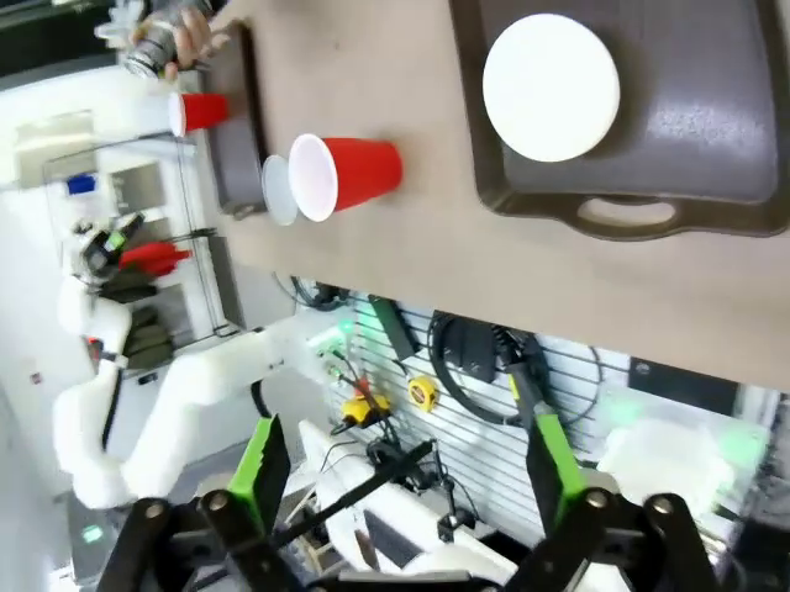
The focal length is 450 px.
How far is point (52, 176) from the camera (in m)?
2.70
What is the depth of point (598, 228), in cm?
32.0
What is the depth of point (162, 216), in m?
3.50
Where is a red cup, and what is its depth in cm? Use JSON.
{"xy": [336, 173], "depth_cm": 43.7}
